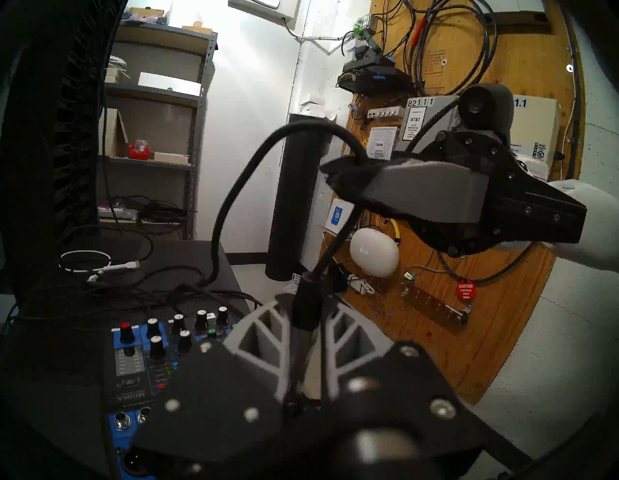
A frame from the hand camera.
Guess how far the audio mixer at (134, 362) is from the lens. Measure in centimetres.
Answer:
18.1
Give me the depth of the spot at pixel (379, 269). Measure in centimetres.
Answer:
108.2
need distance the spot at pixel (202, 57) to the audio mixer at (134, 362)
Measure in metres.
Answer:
1.787
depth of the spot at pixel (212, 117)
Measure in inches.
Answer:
58.8
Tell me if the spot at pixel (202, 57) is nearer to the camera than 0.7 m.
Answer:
No.
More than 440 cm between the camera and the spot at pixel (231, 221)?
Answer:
No.
